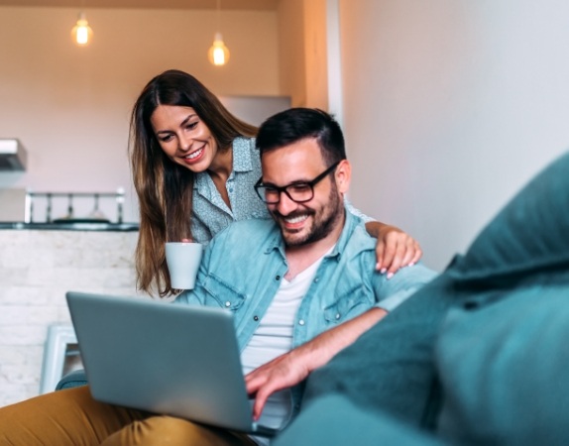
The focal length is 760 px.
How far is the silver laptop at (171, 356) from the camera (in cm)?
110.9
